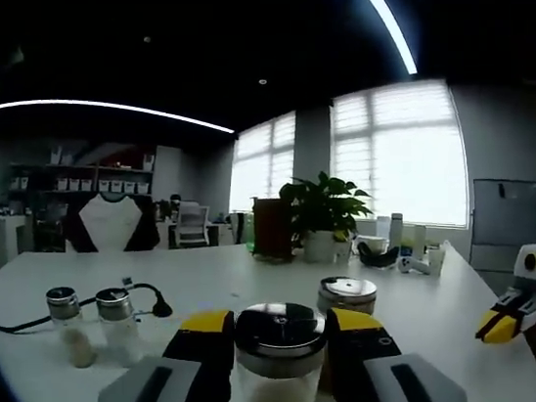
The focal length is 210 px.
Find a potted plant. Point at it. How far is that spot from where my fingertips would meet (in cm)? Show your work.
Where the fingertips would meet: at (278, 299), depth ≈ 12.4 cm
Potted plant: at (327, 205), depth ≈ 81.0 cm
Forward = object depth - fingertip depth = 81.0 - 12.4 = 68.6 cm
Right of the fingertips ≈ 18.2 cm
Down from the fingertips ≈ -10.7 cm
Straight-line distance = sqrt(forward^2 + right^2 + down^2) = sqrt(68.6^2 + 18.2^2 + (-10.7)^2) = 71.8 cm
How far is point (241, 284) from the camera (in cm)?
51.0
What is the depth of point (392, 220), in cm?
93.0
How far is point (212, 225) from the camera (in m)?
2.970
